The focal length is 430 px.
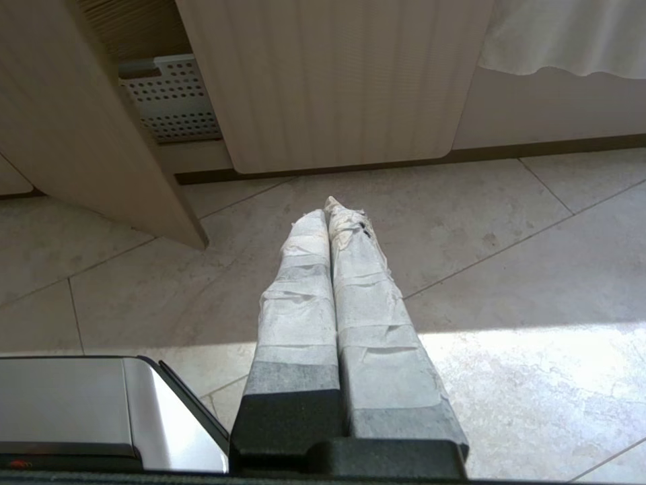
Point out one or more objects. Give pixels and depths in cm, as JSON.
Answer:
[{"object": "perforated metal panel", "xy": [169, 98], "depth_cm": 77.6}]

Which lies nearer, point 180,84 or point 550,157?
point 180,84

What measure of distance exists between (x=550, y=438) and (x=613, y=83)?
0.571 meters

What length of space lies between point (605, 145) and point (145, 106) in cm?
89.5

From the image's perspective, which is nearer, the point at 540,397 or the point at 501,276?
the point at 540,397

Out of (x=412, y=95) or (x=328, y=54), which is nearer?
(x=328, y=54)

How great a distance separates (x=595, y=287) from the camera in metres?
0.759

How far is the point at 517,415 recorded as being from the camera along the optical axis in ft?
2.168

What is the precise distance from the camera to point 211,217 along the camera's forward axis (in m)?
0.878

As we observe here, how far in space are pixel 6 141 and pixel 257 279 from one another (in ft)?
1.628

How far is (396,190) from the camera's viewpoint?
880 mm

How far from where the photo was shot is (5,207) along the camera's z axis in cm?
91.7

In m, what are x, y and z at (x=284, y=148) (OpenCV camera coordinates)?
(-0.072, -0.176, 0.806)

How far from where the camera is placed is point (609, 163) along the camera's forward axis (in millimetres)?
885

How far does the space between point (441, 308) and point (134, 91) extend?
2.186 ft

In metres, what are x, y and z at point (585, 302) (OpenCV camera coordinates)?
(0.436, 0.100, 0.748)

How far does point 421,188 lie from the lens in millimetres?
879

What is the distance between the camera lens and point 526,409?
66.5cm
